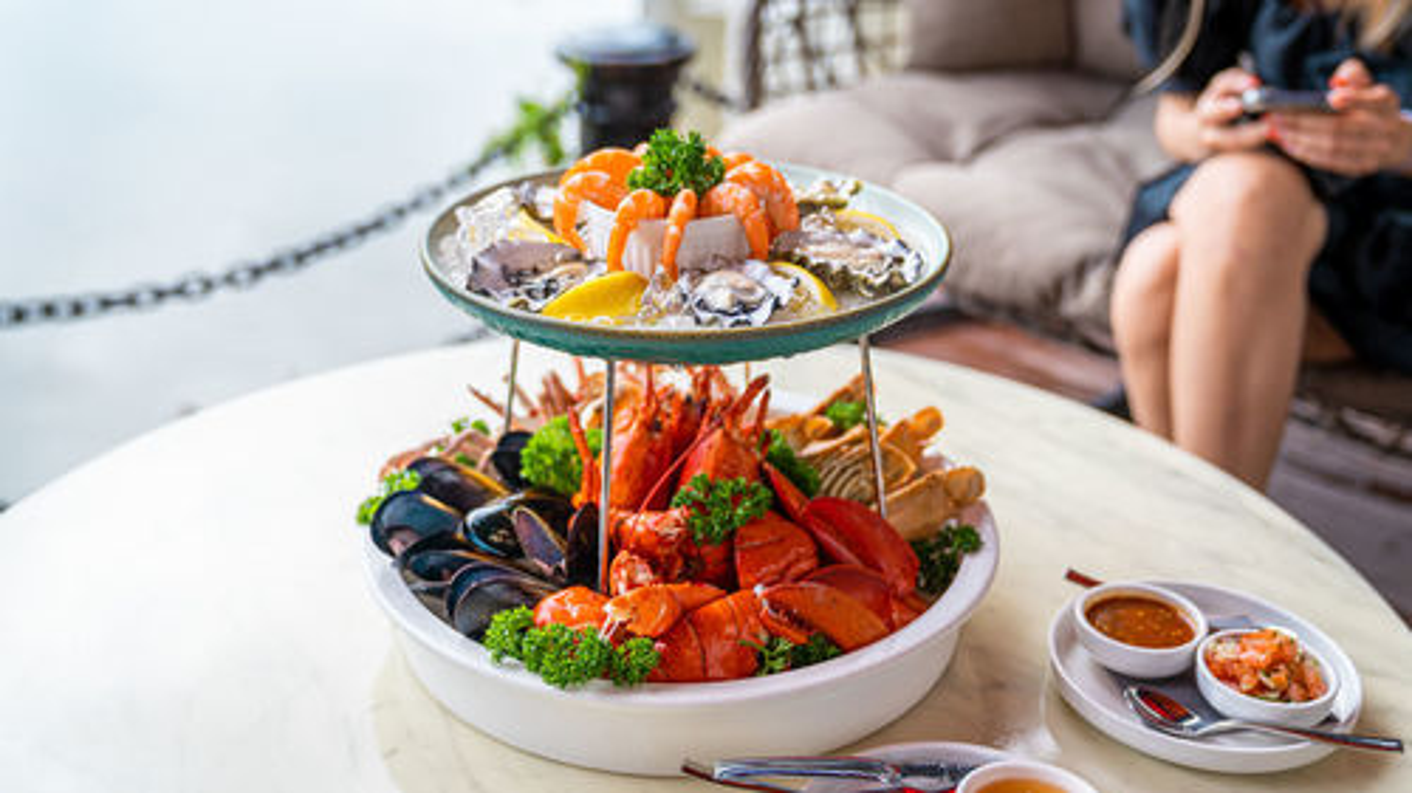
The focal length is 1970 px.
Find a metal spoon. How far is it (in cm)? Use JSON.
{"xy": [1204, 726], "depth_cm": 118.3}
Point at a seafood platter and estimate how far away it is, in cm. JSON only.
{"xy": [681, 472], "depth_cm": 129.4}
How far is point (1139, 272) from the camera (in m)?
1.846
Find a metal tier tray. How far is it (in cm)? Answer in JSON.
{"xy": [704, 340], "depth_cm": 108.7}
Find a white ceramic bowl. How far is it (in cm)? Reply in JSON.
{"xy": [690, 704], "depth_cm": 113.2}
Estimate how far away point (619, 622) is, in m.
1.156
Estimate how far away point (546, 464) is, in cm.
130.6
